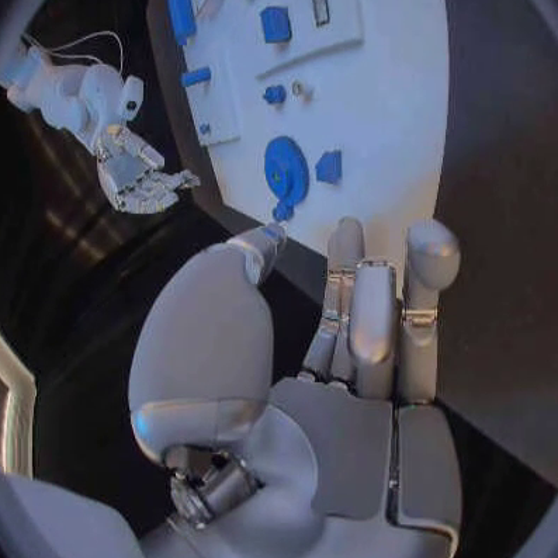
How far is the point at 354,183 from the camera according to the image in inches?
5.78

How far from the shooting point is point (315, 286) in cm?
28.8

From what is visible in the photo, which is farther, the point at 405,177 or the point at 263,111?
the point at 263,111

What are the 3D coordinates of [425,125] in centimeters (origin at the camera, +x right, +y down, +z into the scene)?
(9.1, -7.7, 8.2)

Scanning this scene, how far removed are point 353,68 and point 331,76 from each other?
0.79 inches

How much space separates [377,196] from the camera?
0.14 meters

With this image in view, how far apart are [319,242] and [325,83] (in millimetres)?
143

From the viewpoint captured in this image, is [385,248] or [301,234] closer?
[385,248]

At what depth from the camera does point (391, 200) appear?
5.06 inches

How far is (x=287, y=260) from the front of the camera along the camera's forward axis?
31.6 centimetres

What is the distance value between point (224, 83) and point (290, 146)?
0.422 feet

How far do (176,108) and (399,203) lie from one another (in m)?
0.55

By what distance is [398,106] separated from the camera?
87mm

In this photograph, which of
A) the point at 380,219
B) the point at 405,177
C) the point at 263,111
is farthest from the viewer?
the point at 263,111

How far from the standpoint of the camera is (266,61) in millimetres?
132

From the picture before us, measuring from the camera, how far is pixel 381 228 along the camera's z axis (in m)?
0.15

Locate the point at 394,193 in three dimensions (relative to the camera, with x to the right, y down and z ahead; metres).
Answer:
(0.088, -0.052, 0.124)

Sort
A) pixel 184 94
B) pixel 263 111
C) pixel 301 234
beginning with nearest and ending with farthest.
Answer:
1. pixel 263 111
2. pixel 301 234
3. pixel 184 94

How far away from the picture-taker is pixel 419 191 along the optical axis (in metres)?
0.11

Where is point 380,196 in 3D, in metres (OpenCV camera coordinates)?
(0.081, -0.053, 0.134)

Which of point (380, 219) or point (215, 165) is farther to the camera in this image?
point (215, 165)

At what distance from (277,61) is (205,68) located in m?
0.13

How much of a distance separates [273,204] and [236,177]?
0.301ft
